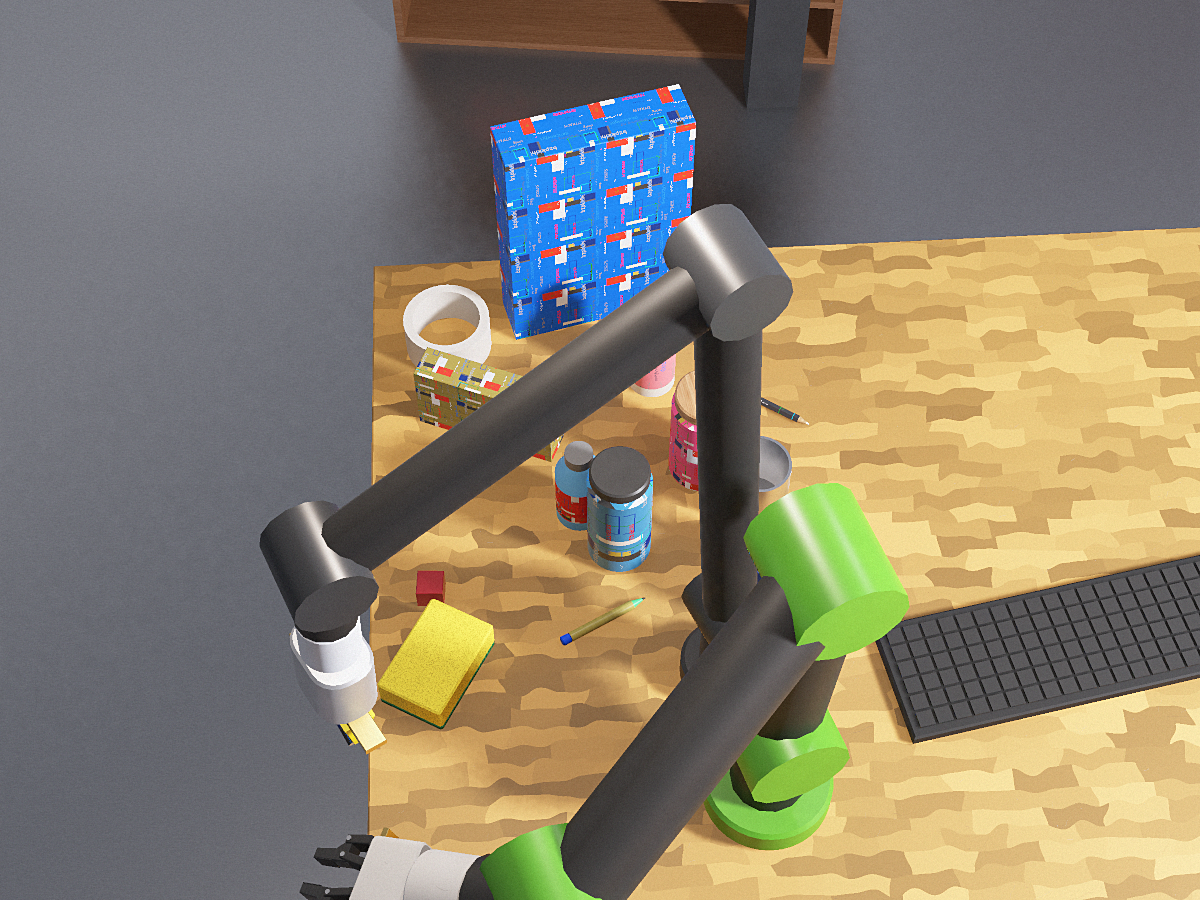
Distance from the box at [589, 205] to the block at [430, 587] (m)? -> 0.44m
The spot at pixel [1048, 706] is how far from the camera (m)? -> 1.86m
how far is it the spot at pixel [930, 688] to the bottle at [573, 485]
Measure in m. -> 0.42m
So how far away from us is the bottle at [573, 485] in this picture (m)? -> 1.92m
